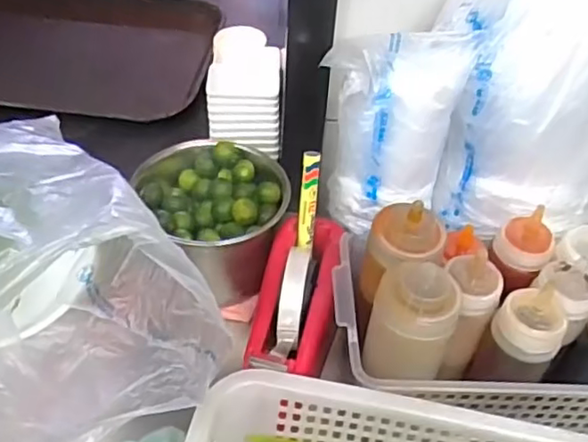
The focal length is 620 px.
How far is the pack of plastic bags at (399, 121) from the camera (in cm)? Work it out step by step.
Edge pixels: (364, 36), (364, 234)
Actual size ≈ 18.0 cm
Apparent size = 234 - 36 = 198 px
Depth = focal length * actual size / apparent size = 620 * 18.0 / 198 = 56.4 cm
